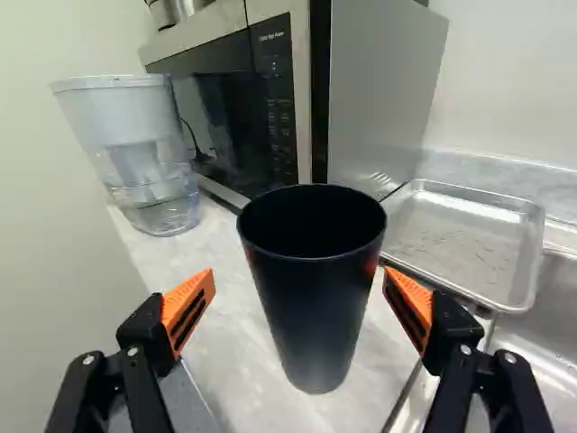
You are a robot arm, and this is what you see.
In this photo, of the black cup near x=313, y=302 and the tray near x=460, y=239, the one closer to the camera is the black cup.
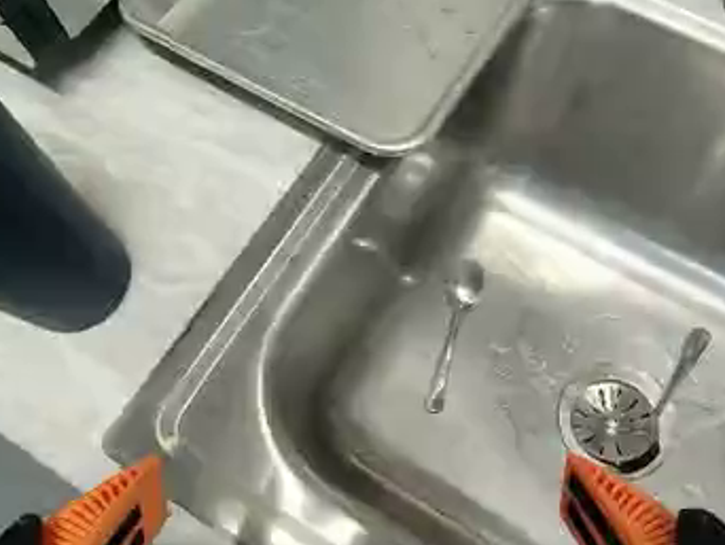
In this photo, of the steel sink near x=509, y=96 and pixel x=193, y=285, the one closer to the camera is pixel x=193, y=285.
